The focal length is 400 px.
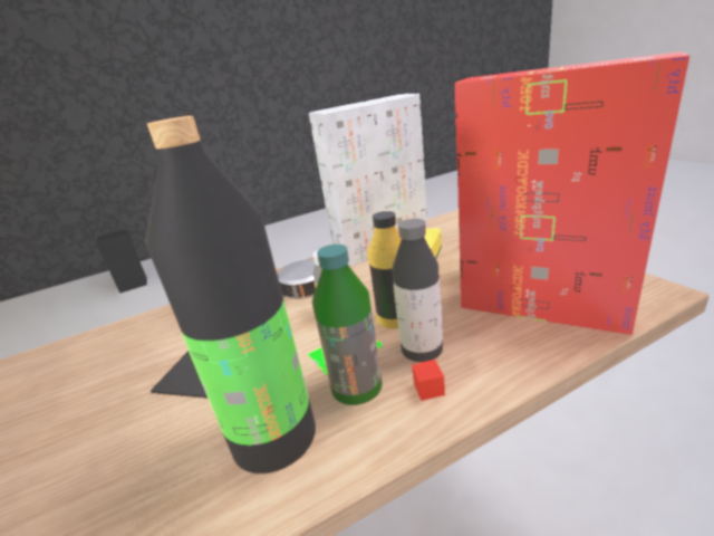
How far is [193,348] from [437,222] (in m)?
0.659

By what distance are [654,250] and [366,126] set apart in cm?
199.2

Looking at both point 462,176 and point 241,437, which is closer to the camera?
point 241,437

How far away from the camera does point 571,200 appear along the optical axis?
0.438 meters

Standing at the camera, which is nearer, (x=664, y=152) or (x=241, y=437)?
(x=241, y=437)

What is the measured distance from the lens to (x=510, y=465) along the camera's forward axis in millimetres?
1085

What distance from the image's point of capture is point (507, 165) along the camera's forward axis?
0.454 m

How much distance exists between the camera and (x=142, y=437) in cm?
43.7

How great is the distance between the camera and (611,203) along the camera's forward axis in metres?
0.420

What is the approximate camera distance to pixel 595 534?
90.7 centimetres

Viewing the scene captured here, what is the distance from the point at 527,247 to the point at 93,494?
528 mm

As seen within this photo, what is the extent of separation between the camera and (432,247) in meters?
0.681

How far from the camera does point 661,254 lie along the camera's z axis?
1.960 m

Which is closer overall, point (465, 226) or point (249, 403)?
point (249, 403)

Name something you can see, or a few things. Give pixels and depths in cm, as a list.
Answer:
- bottle (346, 328): 39.0 cm
- box (563, 187): 43.5 cm

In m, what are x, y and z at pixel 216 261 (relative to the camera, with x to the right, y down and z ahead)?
(-0.098, -0.004, 0.280)

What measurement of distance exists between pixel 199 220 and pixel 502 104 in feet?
1.108

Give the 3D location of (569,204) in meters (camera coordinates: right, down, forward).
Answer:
(0.235, -0.070, 0.441)
